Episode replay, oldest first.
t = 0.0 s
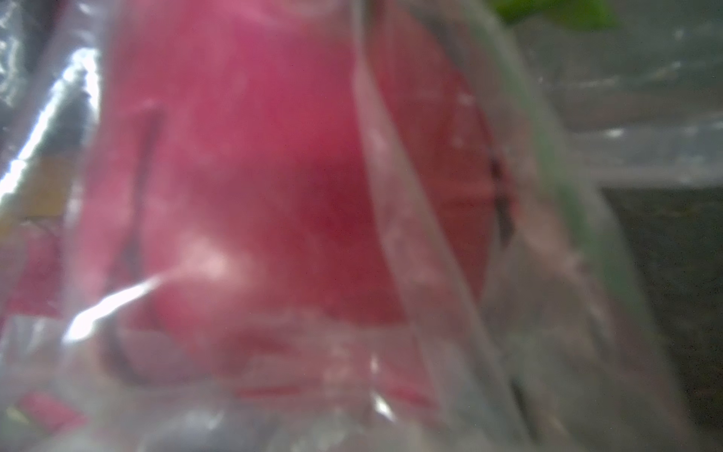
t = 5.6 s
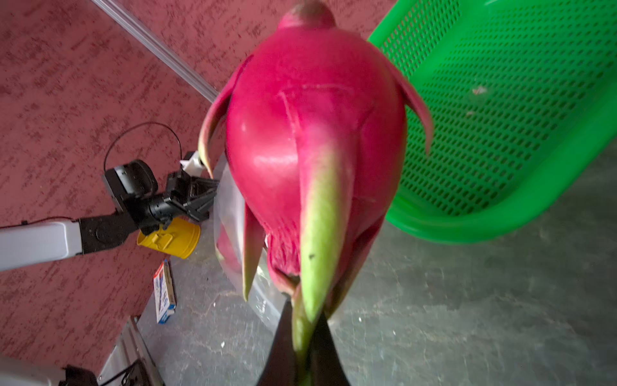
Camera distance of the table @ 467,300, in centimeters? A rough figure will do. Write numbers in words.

Twenty centimetres.

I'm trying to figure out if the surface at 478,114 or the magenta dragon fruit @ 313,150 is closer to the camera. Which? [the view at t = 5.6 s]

The magenta dragon fruit @ 313,150.

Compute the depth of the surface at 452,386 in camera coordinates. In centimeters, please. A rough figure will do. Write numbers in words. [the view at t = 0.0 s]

Six centimetres.

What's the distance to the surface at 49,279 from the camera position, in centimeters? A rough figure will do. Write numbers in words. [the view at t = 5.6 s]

Fifty-four centimetres.

